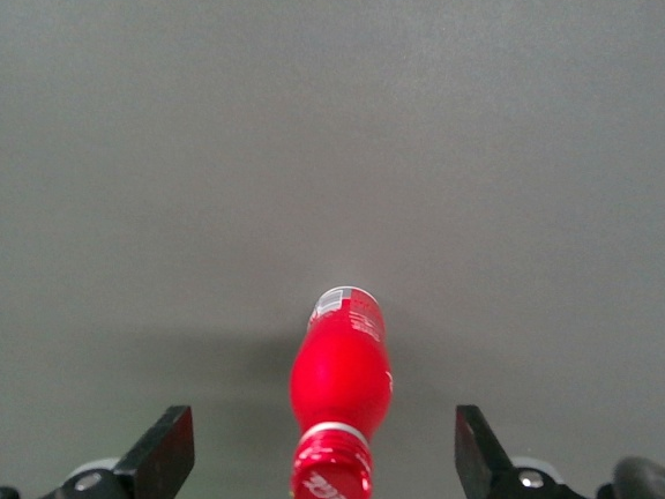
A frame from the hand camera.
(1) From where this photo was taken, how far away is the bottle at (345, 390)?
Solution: 7.5 inches from the camera.
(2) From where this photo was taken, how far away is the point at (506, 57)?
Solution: 12.0 inches from the camera.
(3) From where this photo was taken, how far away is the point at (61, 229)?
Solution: 13.0 inches from the camera.
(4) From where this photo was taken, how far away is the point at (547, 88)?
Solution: 12.1 inches from the camera.
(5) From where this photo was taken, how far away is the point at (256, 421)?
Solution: 13.7 inches from the camera.
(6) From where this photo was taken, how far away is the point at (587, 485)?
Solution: 13.8 inches from the camera.
